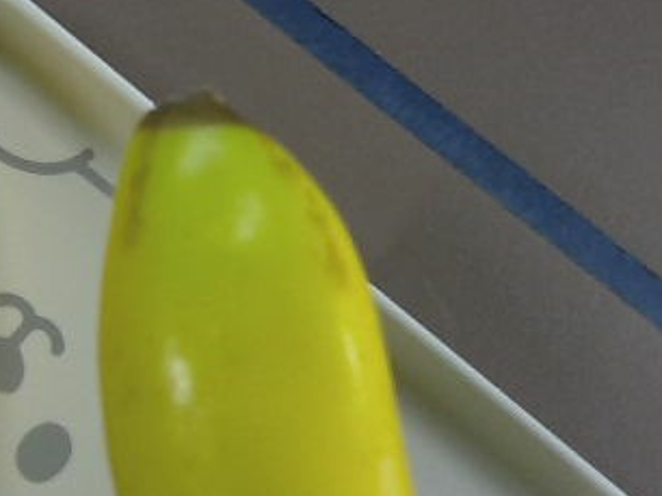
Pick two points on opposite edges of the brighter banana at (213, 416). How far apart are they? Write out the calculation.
Actual size ≈ 3.6 cm
Edge pixels: (106, 437), (394, 381)
Size in pixels = √((394 - 106)² + (437 - 381)²) = 293 px
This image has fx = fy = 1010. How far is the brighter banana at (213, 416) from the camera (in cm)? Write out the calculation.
Distance from the camera = focal length × actual size / size in pixels = 1010 × 3.6 / 293 = 12.4 cm
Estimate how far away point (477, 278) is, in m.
0.21
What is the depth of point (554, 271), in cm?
21.0
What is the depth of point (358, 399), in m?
0.12
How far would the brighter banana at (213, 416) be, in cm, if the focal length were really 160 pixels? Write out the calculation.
Distance from the camera = focal length × actual size / size in pixels = 160 × 3.6 / 293 = 2.0 cm
